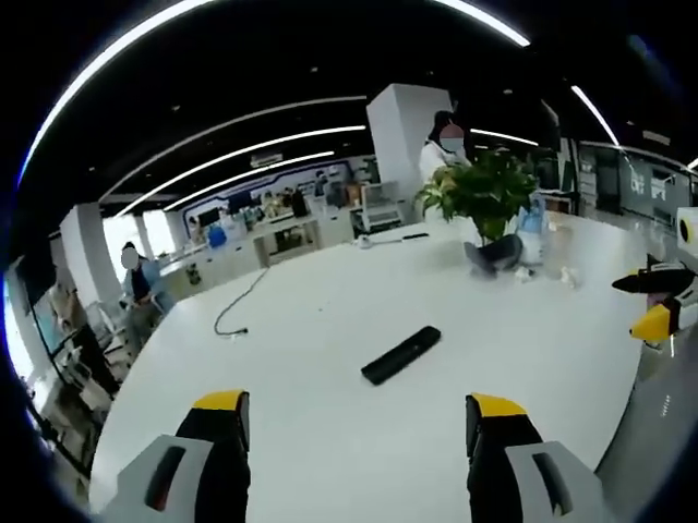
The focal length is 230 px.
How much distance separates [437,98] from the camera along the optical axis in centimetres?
233.1

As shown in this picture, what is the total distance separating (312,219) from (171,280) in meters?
2.035

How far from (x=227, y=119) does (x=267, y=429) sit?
3.898 meters

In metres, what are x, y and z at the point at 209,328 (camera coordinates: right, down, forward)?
(-0.461, 0.144, 0.582)

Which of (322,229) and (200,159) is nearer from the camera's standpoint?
(322,229)

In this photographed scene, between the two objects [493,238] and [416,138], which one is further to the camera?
[416,138]

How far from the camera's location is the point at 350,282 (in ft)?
2.220

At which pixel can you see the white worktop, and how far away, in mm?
[327, 315], 531 mm

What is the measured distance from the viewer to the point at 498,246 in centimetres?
56.5

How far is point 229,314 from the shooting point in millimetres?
648

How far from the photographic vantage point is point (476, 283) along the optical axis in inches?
20.19

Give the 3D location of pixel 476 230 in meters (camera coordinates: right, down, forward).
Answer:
(0.338, -0.149, 0.609)

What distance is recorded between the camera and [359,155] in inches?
216.95

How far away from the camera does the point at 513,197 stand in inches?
18.86

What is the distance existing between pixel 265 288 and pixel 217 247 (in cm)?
256.6

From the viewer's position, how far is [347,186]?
10.224 ft

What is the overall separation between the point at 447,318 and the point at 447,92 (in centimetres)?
352.0
